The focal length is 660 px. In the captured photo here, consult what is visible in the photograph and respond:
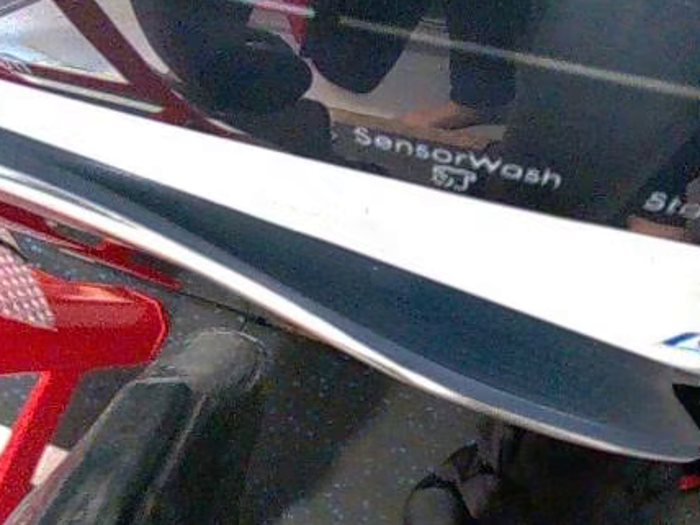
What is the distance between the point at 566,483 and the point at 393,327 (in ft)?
1.589

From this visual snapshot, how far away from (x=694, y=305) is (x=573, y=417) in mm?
63

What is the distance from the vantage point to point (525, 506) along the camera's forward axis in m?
0.569

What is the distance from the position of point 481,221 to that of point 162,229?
6.6cm

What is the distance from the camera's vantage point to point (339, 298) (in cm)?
14.9

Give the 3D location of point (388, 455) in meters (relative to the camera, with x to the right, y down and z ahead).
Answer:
(0.038, 0.190, 0.637)

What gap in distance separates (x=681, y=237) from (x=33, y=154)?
11.9 centimetres

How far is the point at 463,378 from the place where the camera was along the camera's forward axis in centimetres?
15.1

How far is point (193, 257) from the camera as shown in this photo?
0.140 meters

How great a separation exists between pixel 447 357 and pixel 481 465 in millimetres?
478

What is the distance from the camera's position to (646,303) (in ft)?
0.372

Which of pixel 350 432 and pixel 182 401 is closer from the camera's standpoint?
pixel 182 401

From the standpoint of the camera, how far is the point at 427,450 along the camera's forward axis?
0.632 meters

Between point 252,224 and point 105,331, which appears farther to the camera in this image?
point 105,331

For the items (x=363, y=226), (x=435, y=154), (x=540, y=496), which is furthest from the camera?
(x=540, y=496)

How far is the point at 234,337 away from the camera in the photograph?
0.095m

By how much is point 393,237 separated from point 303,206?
0.018m

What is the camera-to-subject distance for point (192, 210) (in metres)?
0.139

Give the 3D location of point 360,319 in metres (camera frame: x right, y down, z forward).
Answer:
(0.003, 0.013, 0.148)

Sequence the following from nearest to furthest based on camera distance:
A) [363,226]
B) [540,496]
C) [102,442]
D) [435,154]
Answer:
1. [102,442]
2. [435,154]
3. [363,226]
4. [540,496]

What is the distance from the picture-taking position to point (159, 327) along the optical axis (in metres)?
0.702

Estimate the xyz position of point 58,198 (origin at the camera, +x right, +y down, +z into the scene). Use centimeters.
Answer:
(-5.9, -1.3, 13.8)

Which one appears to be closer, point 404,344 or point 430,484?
point 404,344
